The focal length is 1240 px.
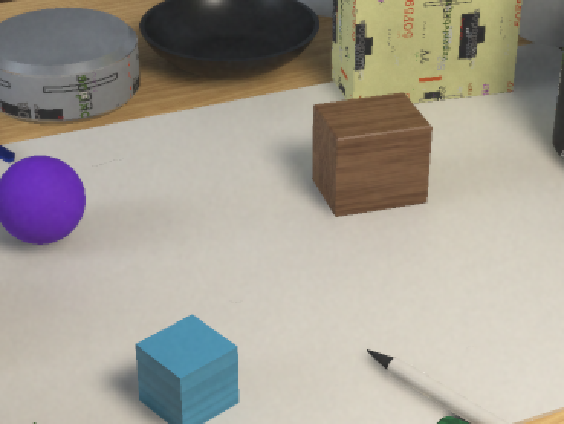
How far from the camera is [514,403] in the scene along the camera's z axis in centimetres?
47.5

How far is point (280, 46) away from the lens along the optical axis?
74.0cm

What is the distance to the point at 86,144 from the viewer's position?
25.40 inches

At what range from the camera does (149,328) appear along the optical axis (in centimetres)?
51.5

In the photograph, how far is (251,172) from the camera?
62.2cm

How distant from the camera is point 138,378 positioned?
1.547 feet

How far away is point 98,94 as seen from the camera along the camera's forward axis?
0.662 metres
